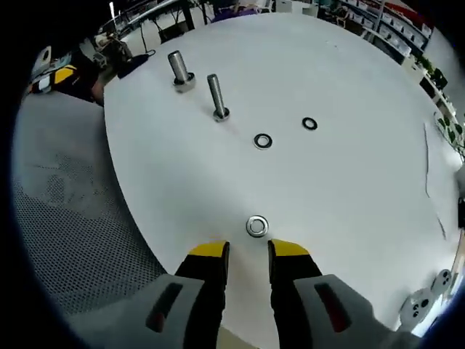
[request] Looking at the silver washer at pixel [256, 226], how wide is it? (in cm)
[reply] 2.0 centimetres
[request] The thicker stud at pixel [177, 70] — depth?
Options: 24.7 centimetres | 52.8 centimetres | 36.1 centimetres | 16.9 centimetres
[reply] 16.9 centimetres
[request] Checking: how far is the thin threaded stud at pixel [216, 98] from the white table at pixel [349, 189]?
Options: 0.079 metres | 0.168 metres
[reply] 0.168 metres
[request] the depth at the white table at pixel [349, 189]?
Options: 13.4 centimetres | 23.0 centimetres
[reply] 13.4 centimetres
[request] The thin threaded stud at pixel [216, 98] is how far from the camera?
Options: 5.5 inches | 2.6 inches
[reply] 5.5 inches
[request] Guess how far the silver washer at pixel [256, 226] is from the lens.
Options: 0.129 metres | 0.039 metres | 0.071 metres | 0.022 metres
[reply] 0.129 metres
